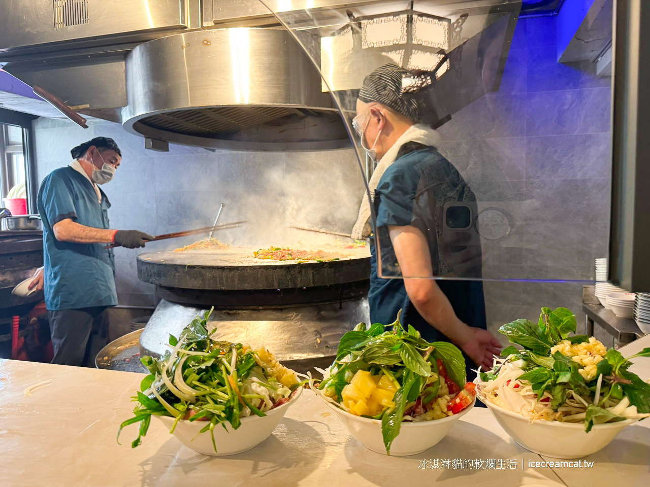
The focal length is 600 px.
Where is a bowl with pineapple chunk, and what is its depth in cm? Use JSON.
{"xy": [396, 388], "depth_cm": 68.0}
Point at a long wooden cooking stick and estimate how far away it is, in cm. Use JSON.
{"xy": [190, 232], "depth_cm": 273.4}
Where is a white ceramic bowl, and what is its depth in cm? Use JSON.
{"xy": [407, 433], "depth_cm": 68.9}
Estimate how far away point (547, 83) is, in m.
0.584
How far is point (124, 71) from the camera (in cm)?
122.9
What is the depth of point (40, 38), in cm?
108.9
